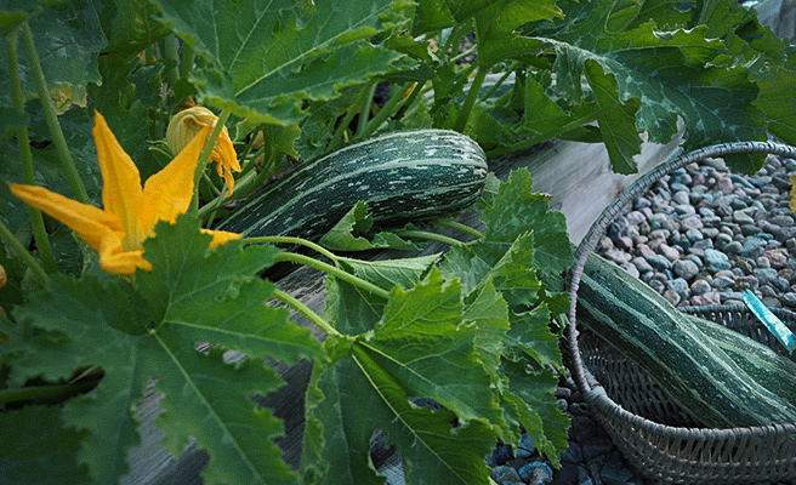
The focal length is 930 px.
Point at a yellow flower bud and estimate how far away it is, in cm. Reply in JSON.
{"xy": [191, 130], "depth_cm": 80.9}
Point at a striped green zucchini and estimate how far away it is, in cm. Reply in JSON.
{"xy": [371, 181], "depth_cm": 95.5}
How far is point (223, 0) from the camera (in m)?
0.683
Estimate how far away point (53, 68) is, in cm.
79.3
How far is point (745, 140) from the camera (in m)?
0.995
